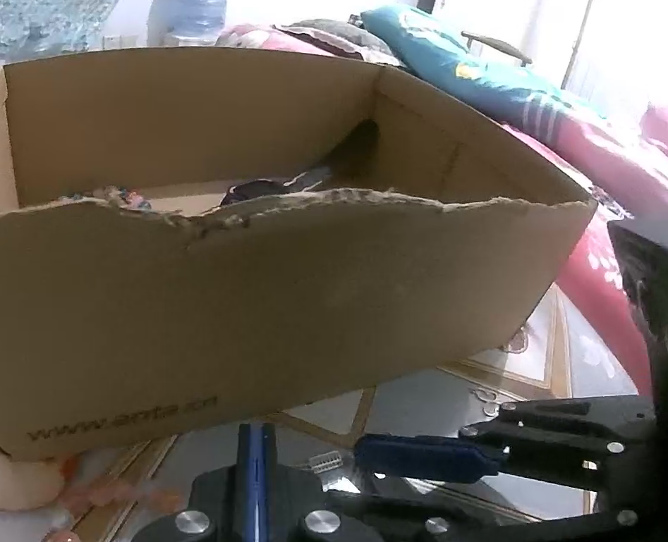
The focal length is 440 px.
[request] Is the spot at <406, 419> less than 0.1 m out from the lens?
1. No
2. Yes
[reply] 1. No
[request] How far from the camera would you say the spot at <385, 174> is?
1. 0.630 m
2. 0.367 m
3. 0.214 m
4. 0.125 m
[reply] 2. 0.367 m
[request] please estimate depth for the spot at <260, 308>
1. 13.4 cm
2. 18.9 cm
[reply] 1. 13.4 cm
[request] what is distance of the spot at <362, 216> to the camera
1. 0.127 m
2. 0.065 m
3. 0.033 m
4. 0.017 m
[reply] 1. 0.127 m
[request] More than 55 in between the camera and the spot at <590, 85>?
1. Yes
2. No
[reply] 1. Yes
